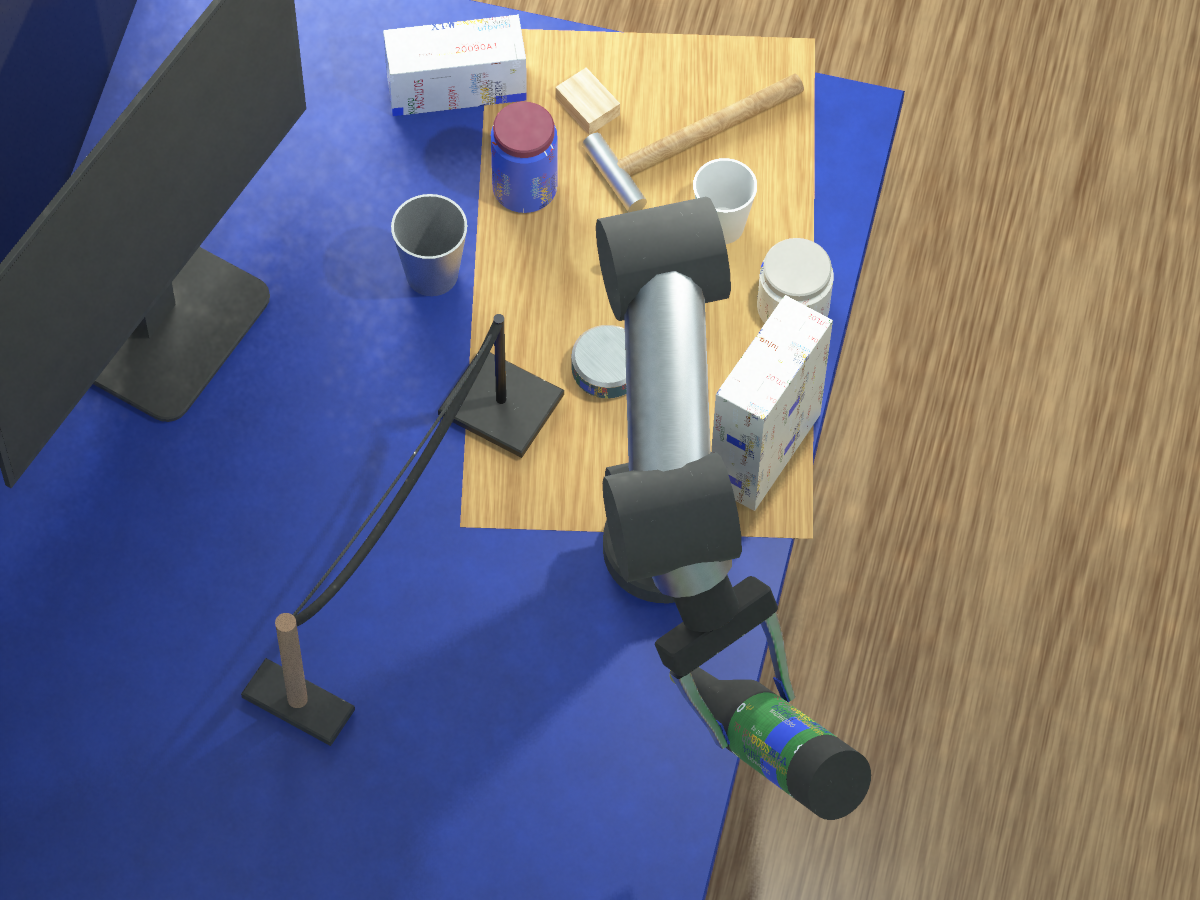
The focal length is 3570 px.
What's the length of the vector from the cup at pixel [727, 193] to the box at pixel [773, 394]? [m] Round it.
0.4

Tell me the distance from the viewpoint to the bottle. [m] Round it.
3.6

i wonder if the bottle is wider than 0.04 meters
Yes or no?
yes

